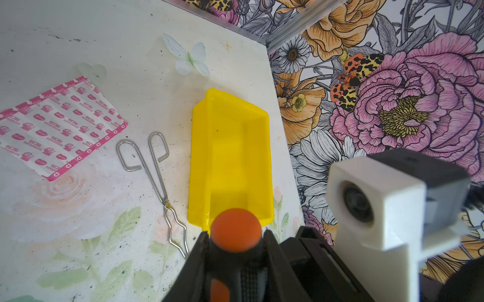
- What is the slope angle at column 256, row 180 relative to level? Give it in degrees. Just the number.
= 89
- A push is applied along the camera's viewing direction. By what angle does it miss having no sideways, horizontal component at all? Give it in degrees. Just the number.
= 45
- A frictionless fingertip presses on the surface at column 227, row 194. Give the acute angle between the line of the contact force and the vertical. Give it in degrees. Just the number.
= 0
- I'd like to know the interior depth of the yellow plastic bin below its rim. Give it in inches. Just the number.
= 3
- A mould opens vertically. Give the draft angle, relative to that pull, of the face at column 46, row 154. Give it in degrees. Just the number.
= 88
